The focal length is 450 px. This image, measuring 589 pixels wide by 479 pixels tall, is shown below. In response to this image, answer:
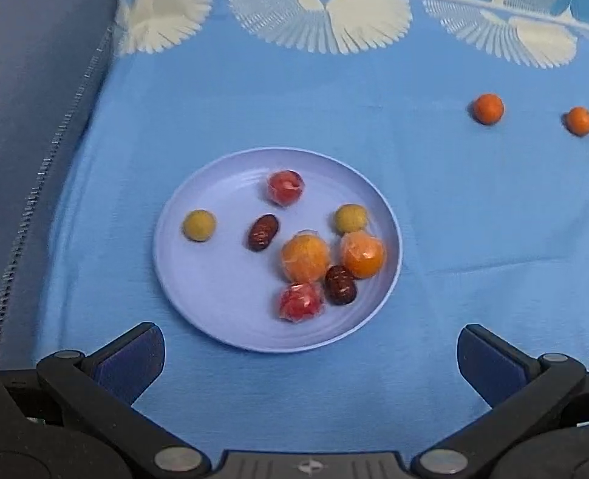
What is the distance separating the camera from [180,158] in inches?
17.38

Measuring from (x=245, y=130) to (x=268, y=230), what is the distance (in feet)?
0.486

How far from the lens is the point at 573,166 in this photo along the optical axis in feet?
1.467

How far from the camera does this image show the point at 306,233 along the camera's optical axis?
1.131 feet

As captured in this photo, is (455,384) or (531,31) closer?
(455,384)

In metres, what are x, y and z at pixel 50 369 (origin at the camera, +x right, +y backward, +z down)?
(-0.054, -0.086, 0.029)

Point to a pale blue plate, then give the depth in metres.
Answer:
(218, 299), 0.348 metres

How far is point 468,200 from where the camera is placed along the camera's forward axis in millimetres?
419

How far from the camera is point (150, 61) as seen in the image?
21.06 inches

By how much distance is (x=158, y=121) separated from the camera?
0.470 meters

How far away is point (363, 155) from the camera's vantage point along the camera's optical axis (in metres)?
0.451

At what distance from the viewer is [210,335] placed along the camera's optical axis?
13.08 inches

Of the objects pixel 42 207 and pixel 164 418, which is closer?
pixel 164 418

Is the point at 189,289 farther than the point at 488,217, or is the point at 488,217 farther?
the point at 488,217

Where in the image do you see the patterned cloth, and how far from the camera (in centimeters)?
(510, 238), 39.1 centimeters

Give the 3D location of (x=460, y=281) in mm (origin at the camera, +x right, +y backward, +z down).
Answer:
(140, -365, 37)

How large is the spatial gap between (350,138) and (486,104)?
0.555ft

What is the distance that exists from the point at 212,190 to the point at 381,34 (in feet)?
1.166

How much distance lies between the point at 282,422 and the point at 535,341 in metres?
0.213
